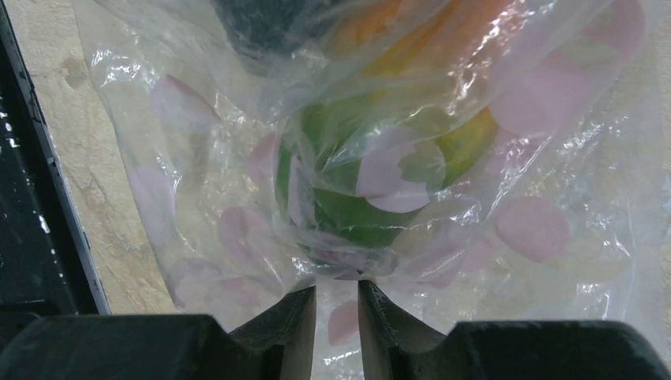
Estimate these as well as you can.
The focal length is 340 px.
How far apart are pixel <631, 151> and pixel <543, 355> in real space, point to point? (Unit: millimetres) 161 millimetres
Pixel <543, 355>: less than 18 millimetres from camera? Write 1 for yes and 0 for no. 0
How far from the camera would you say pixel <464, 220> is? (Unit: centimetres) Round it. 16 centimetres
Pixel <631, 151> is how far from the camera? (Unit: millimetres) 147 millimetres
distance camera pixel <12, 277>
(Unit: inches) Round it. 7 inches
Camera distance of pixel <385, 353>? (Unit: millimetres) 68 millimetres
